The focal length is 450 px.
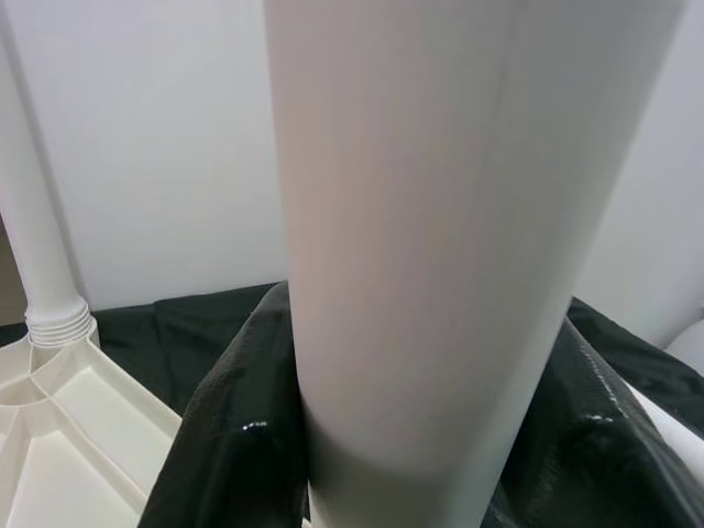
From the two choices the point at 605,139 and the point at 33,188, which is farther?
the point at 33,188

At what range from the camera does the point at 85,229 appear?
0.513 m

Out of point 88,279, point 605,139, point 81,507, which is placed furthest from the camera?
point 88,279

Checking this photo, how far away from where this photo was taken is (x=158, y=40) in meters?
0.454

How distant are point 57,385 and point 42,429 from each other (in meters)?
0.046

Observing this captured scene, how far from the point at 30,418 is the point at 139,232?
236mm

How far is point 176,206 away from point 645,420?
0.556 m

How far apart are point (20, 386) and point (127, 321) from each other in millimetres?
163

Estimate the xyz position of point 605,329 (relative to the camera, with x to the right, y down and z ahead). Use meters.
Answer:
(0.410, 0.104, 0.715)

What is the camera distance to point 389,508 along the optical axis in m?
0.063

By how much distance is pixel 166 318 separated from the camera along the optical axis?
56.6 cm

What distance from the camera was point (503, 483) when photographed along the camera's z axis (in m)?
0.066

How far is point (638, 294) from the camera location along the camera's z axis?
81.9 centimetres

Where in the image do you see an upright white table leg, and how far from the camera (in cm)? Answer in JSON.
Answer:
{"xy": [439, 221], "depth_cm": 5.3}

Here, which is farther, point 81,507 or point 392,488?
point 81,507

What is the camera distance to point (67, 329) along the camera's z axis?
446mm

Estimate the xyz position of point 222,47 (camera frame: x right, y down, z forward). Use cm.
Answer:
(-13.6, -23.3, 48.1)

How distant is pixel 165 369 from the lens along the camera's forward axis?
0.481 meters
